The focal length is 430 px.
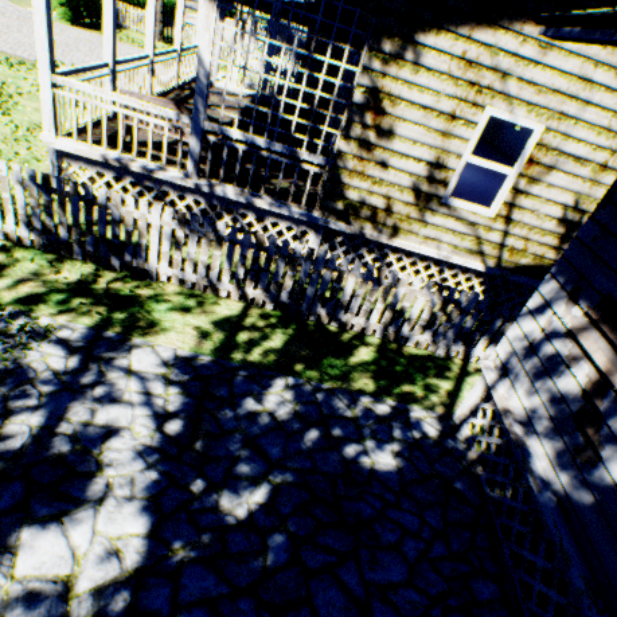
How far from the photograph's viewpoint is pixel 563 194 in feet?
26.0

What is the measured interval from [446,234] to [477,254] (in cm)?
78

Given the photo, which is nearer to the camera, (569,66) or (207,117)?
(569,66)

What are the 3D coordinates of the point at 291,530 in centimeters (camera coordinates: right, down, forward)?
(-18, 222, 410)

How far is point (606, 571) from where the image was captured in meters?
3.25

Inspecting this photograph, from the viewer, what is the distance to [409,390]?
6.49 meters

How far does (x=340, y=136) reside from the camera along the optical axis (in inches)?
304

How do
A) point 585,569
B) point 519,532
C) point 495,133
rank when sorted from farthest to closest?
1. point 495,133
2. point 519,532
3. point 585,569

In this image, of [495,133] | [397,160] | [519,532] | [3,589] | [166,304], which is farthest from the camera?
[495,133]

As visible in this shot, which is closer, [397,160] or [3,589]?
[3,589]

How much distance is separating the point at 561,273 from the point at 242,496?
4.22 m

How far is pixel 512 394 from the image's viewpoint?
5.06m

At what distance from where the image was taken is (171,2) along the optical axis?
3876 cm

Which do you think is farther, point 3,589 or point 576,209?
point 576,209

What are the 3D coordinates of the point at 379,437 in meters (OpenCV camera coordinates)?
(0.92, 1.70, 5.49)

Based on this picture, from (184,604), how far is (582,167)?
8.63 m

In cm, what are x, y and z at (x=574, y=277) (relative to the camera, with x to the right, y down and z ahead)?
(281, -30, 466)

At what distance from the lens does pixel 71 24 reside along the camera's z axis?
24.5m

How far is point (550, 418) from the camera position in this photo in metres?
4.35

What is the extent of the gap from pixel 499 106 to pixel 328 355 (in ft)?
15.8

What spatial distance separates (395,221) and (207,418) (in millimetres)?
5262

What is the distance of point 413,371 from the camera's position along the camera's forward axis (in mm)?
6927

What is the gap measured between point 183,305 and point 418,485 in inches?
167
